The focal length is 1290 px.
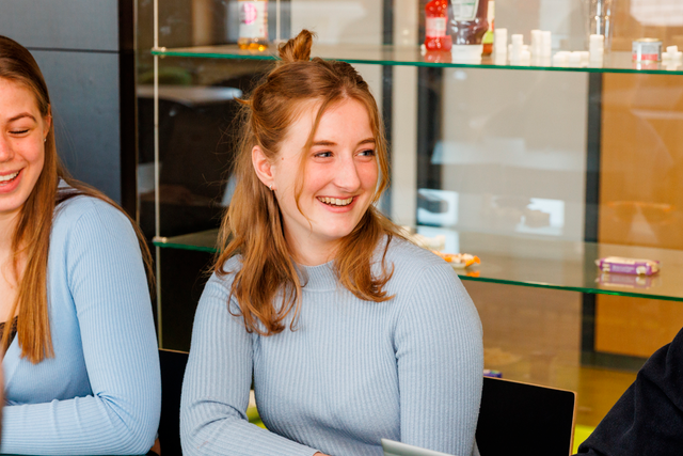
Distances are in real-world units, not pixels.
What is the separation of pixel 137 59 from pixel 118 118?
0.16 meters

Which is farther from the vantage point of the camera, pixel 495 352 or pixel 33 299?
pixel 495 352

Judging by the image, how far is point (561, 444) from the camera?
2009mm

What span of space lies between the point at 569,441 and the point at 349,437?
0.35 m

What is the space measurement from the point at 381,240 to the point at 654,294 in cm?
98

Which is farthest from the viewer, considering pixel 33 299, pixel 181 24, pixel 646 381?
pixel 181 24

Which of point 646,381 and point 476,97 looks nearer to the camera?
point 646,381

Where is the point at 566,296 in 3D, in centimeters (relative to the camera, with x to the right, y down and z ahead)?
(56, 17, 323)

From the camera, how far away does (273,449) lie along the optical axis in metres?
1.87

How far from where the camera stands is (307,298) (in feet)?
6.92

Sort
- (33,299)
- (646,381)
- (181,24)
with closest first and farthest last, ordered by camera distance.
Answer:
1. (646,381)
2. (33,299)
3. (181,24)

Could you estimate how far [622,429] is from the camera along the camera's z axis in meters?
1.80

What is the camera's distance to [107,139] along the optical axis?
331 centimetres

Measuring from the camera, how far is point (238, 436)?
1927 mm

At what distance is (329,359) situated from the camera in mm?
2054

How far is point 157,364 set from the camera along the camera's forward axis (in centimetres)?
214

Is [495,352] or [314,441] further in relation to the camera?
[495,352]

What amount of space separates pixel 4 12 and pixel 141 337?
5.17 feet

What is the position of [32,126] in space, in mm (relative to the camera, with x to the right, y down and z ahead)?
(-567, -186, 2365)

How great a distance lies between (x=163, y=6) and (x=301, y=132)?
129cm

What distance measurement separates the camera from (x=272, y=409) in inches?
82.7

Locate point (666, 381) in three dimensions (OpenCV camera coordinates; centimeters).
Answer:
(45, 21, 178)

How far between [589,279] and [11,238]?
1.38m
